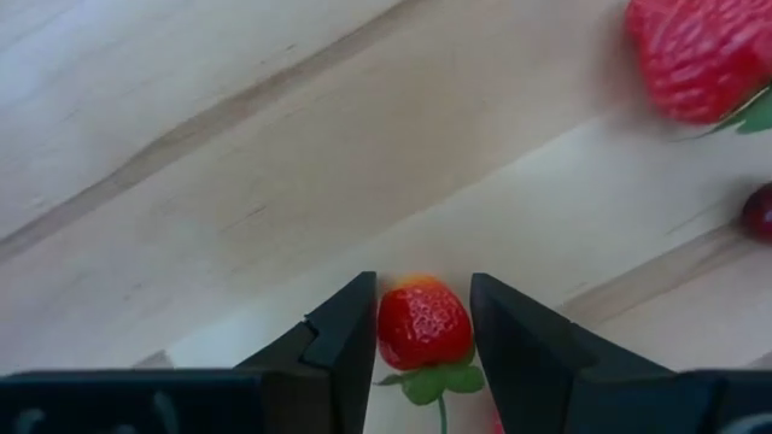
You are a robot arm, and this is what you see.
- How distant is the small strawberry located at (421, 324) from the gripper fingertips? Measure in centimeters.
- About 1.2 centimeters
